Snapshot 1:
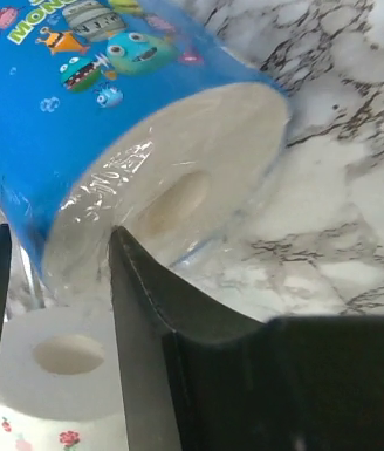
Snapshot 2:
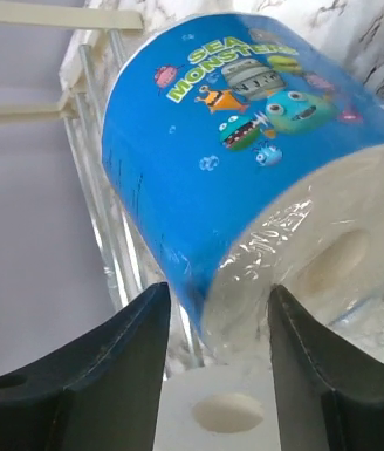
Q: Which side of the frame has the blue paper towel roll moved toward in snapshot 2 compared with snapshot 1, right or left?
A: right
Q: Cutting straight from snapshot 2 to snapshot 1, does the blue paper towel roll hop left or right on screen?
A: left
